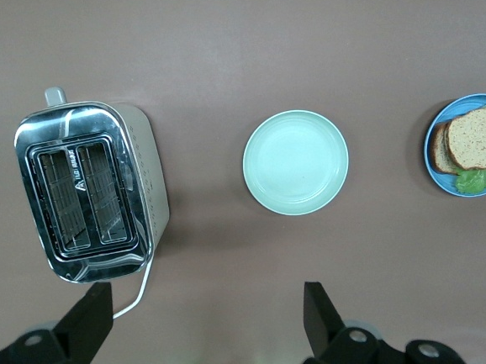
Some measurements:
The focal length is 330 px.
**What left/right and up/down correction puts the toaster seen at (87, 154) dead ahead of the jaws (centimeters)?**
left by 18.4 centimeters and up by 5.3 centimeters

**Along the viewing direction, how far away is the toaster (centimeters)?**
approx. 44.5 centimeters

